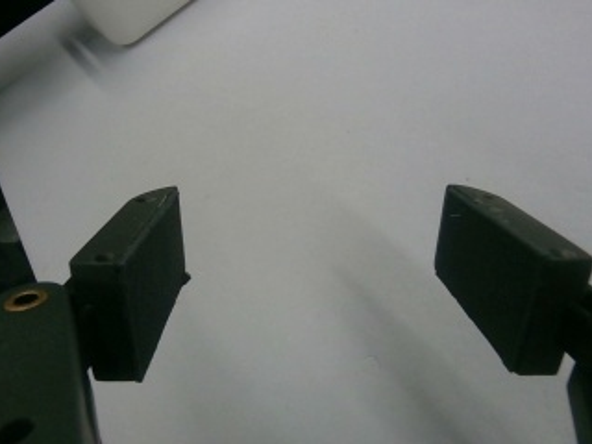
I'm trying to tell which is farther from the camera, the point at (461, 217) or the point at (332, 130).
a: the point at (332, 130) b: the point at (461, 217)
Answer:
a
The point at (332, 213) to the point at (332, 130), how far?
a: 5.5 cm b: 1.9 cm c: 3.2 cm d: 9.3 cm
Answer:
a
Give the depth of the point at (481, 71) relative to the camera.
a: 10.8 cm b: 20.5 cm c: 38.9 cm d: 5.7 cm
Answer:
b
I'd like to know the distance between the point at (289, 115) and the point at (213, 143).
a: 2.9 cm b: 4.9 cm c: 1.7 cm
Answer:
b
